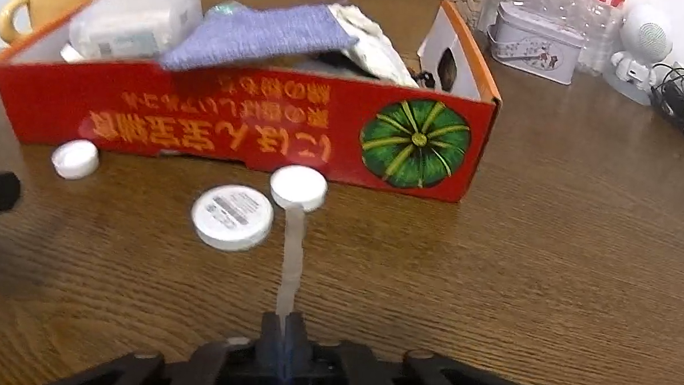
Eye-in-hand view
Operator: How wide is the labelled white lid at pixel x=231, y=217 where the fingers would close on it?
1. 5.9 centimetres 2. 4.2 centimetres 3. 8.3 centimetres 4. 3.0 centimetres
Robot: 2.
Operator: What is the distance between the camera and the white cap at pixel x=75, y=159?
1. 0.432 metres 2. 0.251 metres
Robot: 2.
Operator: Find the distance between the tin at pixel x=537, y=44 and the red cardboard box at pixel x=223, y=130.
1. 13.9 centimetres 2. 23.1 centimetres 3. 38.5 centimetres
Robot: 3.
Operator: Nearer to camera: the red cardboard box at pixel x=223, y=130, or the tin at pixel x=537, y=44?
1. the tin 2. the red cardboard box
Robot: 2.
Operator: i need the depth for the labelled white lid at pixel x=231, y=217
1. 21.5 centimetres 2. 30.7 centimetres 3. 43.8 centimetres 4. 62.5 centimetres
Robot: 1.
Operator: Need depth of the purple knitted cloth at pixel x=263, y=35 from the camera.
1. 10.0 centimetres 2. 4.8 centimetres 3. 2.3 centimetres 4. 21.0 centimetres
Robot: 4.
